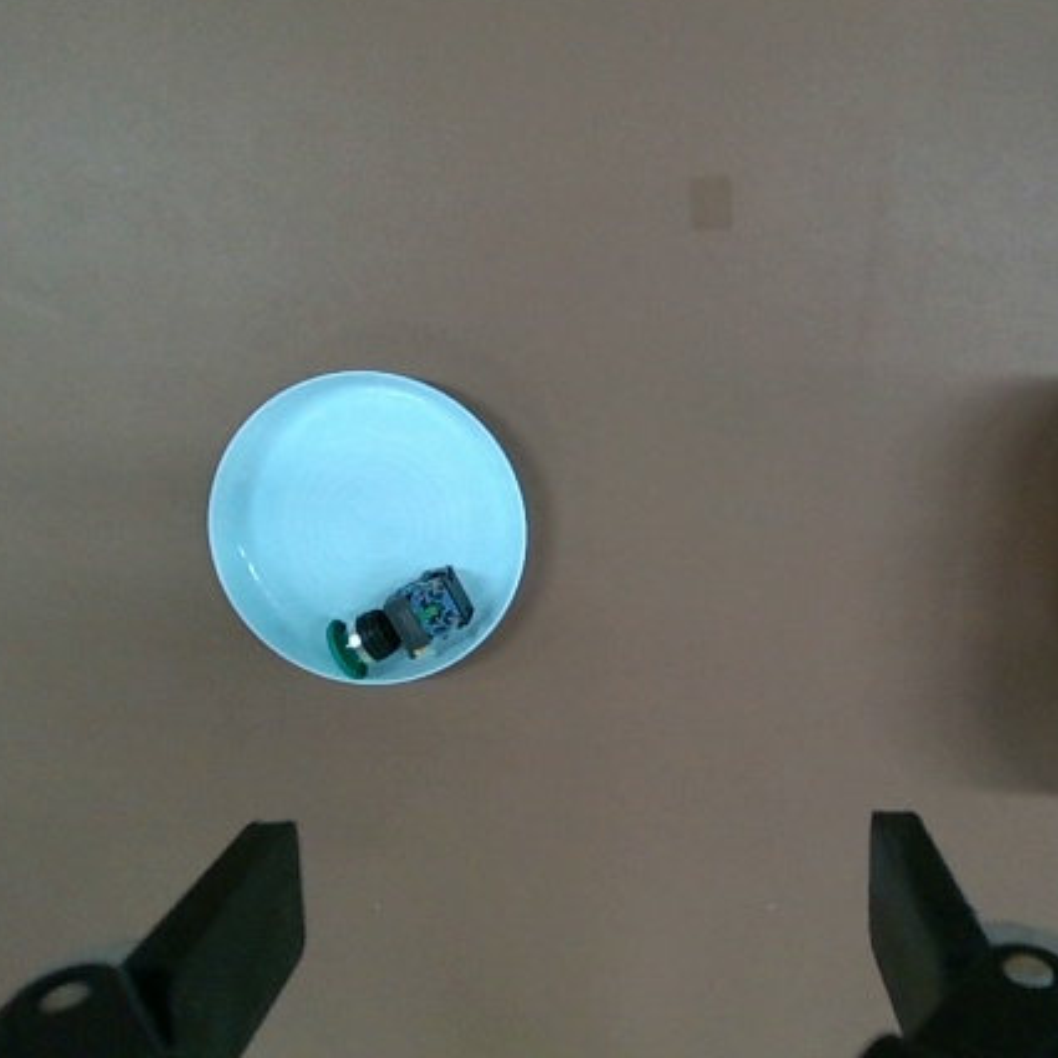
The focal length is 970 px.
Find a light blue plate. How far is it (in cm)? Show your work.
Pixel: (359, 484)
Endpoints: (210, 529), (526, 529)
Apparent size = 526 − 210 = 316 px
Actual size ≈ 18.3 cm
Depth = focal length × actual size ÷ apparent size = 970 × 18.3 ÷ 316 = 56.2 cm
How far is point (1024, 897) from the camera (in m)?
0.607
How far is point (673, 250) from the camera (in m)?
0.553
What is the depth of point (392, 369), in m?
0.563
